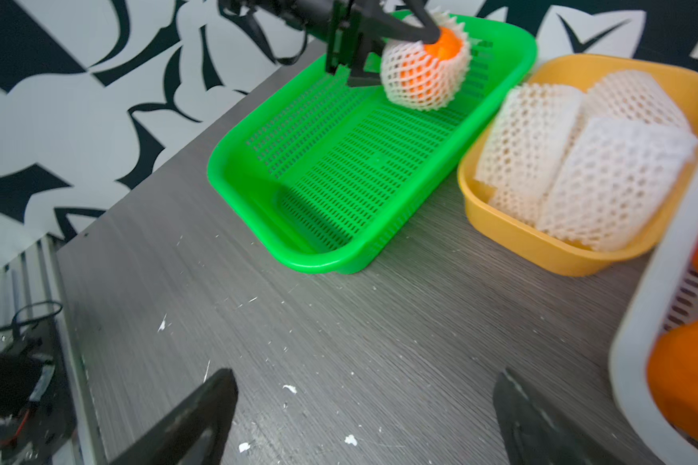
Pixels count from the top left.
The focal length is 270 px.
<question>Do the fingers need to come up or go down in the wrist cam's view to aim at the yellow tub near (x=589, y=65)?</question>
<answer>up</answer>
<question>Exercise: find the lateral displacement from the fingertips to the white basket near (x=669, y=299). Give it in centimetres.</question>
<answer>16.0 right</answer>
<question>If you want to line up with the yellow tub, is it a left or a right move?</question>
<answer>right</answer>
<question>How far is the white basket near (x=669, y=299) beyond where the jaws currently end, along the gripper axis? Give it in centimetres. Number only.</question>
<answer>5.2</answer>
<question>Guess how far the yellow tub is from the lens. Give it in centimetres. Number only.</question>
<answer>31.7</answer>
